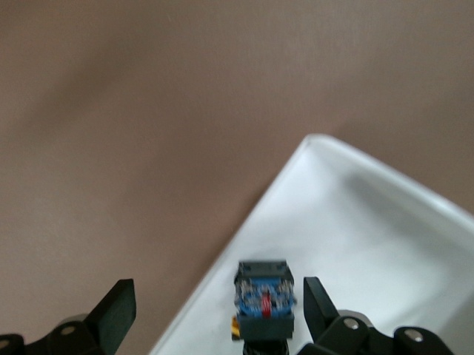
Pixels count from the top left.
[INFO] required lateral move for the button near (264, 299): right
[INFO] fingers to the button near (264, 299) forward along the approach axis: 39 millimeters
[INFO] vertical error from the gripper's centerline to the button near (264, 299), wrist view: 32 millimeters down
